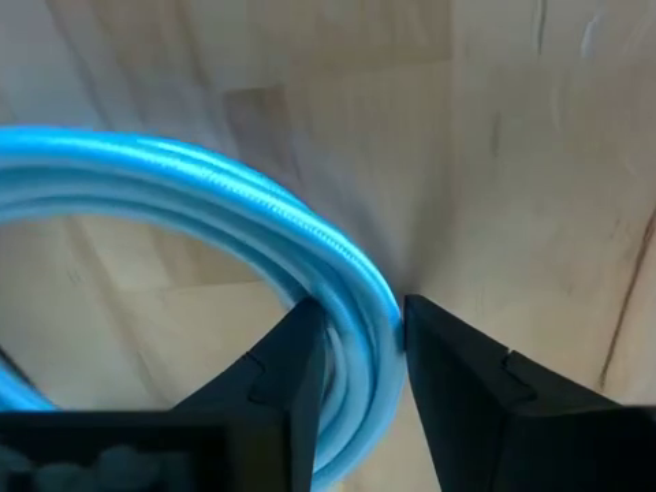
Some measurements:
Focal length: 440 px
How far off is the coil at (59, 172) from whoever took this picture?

about 9 cm

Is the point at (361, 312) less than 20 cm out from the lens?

yes

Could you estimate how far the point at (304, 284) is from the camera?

about 10 cm

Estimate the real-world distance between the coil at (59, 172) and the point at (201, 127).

about 3 cm

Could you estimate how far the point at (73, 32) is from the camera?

about 8 cm

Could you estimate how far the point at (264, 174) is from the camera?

about 10 cm

